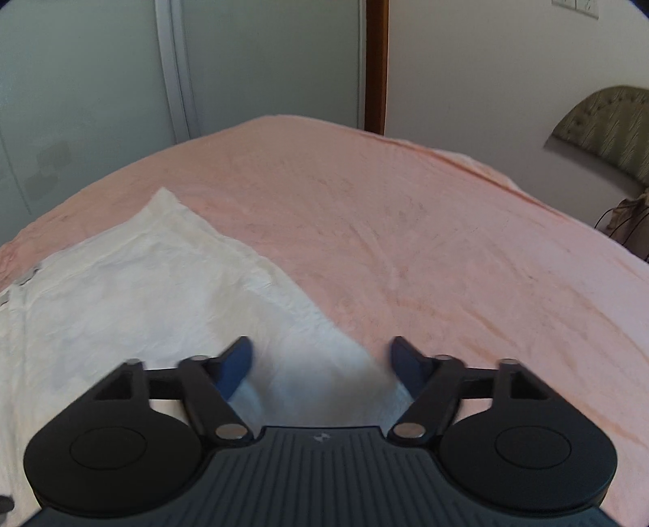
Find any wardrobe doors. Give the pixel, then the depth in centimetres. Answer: <263, 61>, 79 centimeters
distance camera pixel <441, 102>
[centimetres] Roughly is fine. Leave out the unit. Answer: 101
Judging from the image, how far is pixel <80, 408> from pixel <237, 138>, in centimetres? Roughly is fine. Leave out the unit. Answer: 48
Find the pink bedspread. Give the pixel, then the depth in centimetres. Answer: <406, 223>, 28 centimeters
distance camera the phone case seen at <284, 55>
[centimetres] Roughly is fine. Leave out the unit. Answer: not found
